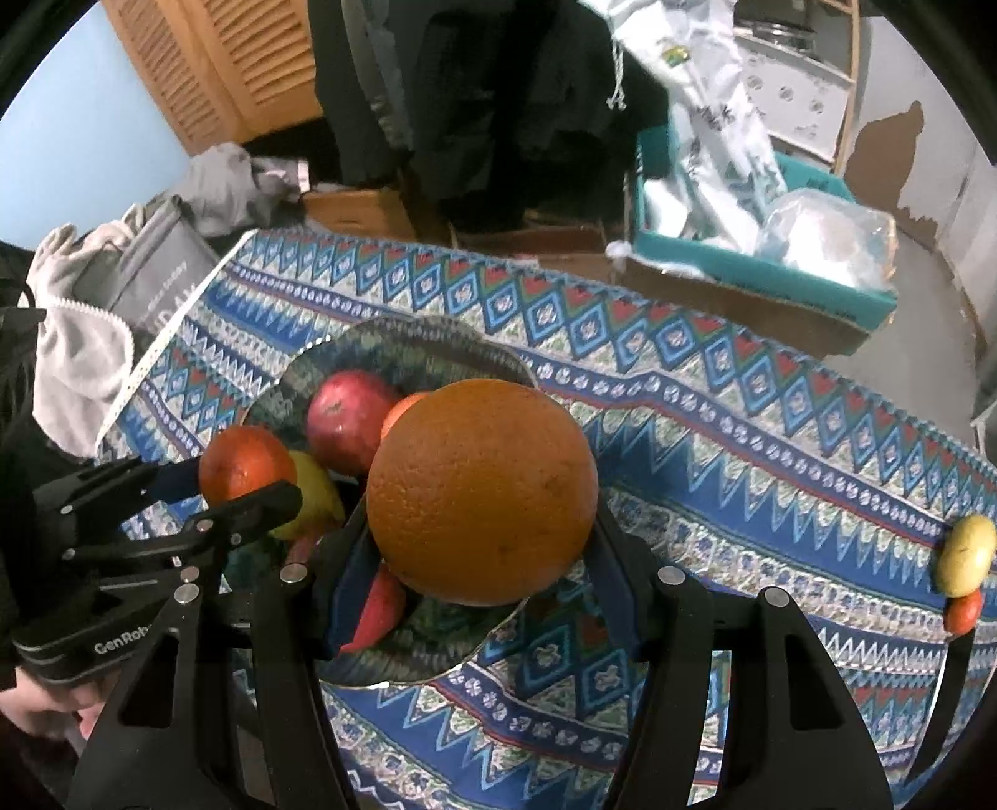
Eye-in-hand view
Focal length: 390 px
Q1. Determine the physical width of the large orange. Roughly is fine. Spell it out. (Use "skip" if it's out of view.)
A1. fifty-seven millimetres

